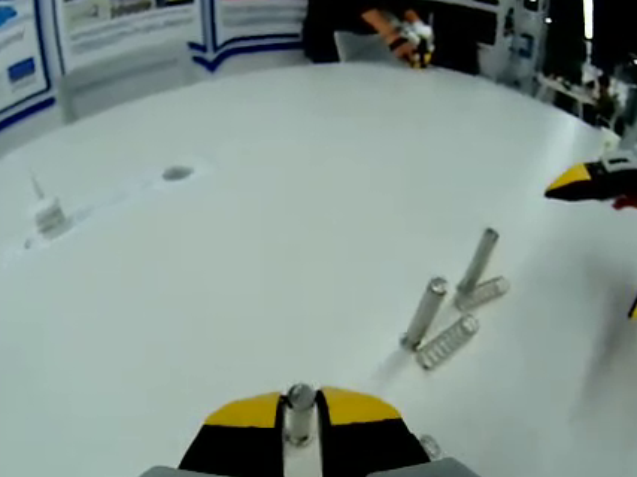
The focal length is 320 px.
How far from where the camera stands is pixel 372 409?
85mm

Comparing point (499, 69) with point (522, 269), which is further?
point (499, 69)

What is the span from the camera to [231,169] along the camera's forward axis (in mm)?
374

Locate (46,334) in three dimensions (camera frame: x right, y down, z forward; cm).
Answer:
(-21.1, 7.5, 17.2)

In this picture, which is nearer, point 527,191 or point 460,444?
point 460,444

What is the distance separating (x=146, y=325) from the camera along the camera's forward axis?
0.19m

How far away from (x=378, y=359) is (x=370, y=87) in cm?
77.8

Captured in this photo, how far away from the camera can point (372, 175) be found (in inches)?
14.69

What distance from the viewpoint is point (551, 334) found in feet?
0.64

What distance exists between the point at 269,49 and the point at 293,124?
6.485 ft

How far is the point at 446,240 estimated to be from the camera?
281mm

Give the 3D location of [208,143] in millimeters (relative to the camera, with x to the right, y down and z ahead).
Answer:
(-164, -144, 441)

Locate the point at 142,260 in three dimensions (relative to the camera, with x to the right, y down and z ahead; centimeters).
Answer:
(-15.2, 1.8, 24.4)

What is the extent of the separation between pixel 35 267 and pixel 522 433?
434 millimetres

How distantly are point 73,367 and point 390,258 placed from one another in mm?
260

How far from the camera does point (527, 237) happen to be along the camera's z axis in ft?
0.96

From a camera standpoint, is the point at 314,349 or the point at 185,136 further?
the point at 185,136

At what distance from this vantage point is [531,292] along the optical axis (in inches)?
9.11

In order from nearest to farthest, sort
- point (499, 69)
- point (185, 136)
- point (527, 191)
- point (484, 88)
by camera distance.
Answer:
point (527, 191) < point (185, 136) < point (484, 88) < point (499, 69)

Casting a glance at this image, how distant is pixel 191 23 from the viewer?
5.102ft

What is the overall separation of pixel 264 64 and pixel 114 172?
2101mm

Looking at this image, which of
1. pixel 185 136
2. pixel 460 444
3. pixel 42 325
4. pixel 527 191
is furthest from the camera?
pixel 185 136

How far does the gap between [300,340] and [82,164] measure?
46.6 cm
